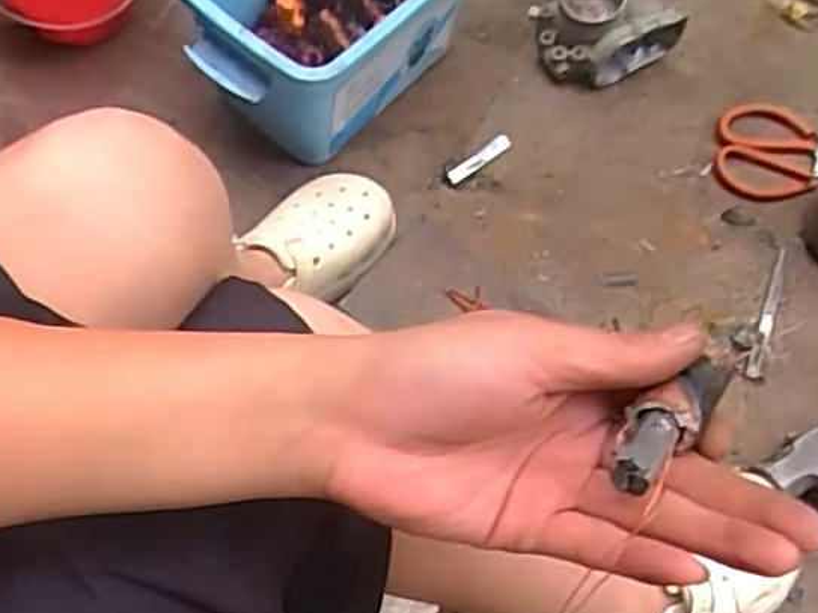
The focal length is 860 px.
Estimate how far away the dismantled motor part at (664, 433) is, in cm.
27.2
